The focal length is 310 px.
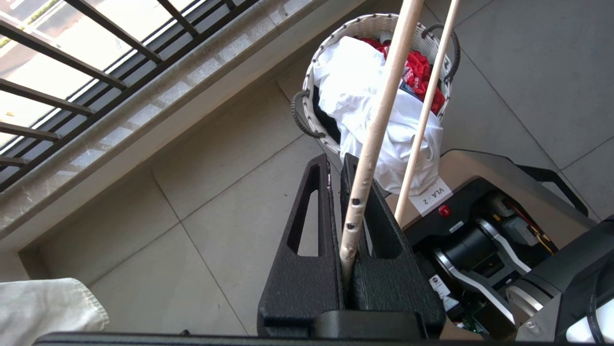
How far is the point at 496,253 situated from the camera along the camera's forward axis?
0.89 m

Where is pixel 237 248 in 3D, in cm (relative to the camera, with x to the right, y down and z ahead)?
(-27.6, 27.7, 122.4)

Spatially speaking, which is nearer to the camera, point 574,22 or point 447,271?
point 447,271

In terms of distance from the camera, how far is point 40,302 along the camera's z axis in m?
0.65

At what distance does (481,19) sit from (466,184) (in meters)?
0.66

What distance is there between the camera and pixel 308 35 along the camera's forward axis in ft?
3.56

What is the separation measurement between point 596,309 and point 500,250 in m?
0.65

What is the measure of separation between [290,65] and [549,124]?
954 millimetres

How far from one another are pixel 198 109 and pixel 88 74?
34.8 centimetres

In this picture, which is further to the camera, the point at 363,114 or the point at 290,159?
the point at 290,159

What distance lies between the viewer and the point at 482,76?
110.9 centimetres

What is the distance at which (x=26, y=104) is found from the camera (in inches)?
33.28

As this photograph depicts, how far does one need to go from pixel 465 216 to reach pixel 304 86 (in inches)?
22.46

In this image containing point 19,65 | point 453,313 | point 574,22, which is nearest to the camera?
point 19,65

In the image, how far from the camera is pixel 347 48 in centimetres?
80.6

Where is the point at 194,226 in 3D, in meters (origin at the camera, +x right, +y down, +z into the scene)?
(-0.447, 0.196, 1.239)

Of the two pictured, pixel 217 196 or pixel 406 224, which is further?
pixel 217 196

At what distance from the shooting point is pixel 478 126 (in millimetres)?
1112

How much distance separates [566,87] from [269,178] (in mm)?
1106

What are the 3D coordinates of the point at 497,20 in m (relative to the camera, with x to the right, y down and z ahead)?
(0.676, -0.557, 1.106)

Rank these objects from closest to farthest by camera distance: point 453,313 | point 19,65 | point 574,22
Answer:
point 19,65 < point 453,313 < point 574,22

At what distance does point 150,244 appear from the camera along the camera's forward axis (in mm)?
1255

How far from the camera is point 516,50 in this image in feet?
3.61
